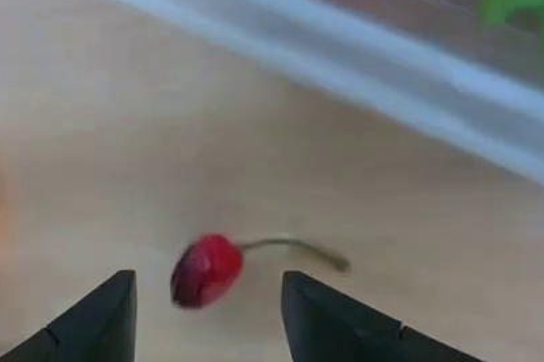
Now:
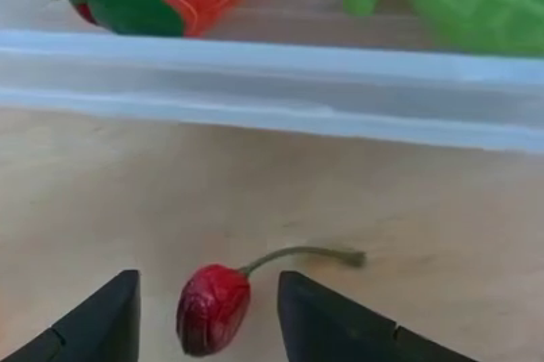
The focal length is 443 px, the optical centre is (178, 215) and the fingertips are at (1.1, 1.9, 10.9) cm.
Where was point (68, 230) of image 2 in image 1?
[95, 167]
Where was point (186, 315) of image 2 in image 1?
[182, 274]
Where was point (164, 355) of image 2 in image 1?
[157, 300]
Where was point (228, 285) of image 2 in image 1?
[225, 259]
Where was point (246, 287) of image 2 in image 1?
[240, 261]
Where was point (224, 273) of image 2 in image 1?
[224, 247]
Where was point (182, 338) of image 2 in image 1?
[174, 292]
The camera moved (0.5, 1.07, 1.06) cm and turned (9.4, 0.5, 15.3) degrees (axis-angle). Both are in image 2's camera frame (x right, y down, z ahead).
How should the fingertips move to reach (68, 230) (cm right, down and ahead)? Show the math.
Match in image 1: (95, 167)
Lens distortion: small
Without the rotation = (95, 167) rotated by (-9.4, -0.5, -15.3) degrees = (91, 263)
Parallax in y = 263 - 230 = 33 px
Pixels from centre = 263 - 215 = 48 px
Depth = (focal length * move down - pixels from centre * move ahead) / parallax = (443 * 1.07 - 48 * 1.06) / 33 = (474.01 - 50.88) / 33 = 423.13 / 33 = 12.8 cm
Right of the camera = (x - centre x) * depth / focal length = (68 - 178) * 12.8 / 443 = -3.2 cm
Down from the camera = (y - centre y) * depth / focal length = (230 - 215) * 12.8 / 443 = 0.4 cm
Offset = (right, down, depth) - fingertips = (-3.2, 0.4, 12.8) - (1.1, 1.9, 10.9) = (-4.3, -1.5, 1.9) cm
Between the fingers? no
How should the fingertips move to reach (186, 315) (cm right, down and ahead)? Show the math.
Match in image 1: (182, 274)
Lens distortion: small
Without the rotation = (182, 274) rotated by (-9.4, -0.5, -15.3) degrees = (204, 347)
Parallax in y = 347 - 315 = 32 px
Pixels from centre = 347 - 215 = 132 px
Depth = (focal length * move down - pixels from centre * move ahead) / parallax = (443 * 1.07 - 132 * 1.06) / 32 = (474.01 - 139.92) / 32 = 334.09 / 32 = 10.4 cm
Right of the camera = (x - centre x) * depth / focal length = (186 - 178) * 10.4 / 443 = 0.2 cm
Down from the camera = (y - centre y) * depth / focal length = (315 - 215) * 10.4 / 443 = 2.3 cm
Offset = (right, down, depth) - fingertips = (0.2, 2.3, 10.4) - (1.1, 1.9, 10.9) = (-0.9, 0.4, -0.5) cm
Between the fingers? yes
